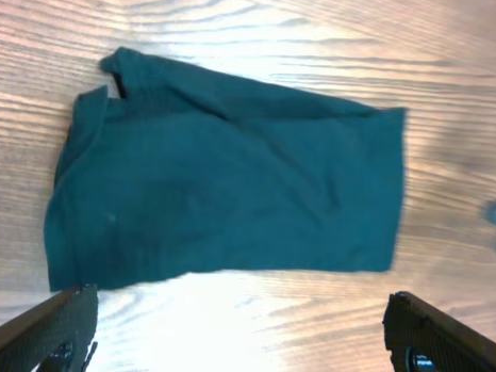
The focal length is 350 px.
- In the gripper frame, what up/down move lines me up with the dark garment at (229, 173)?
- 0.063 meters down.
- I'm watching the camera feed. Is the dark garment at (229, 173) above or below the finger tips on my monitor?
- Above.
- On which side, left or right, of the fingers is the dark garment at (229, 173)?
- Left.
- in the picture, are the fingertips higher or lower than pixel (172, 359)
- Higher.
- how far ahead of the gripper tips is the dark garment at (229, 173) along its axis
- 0.222 meters.
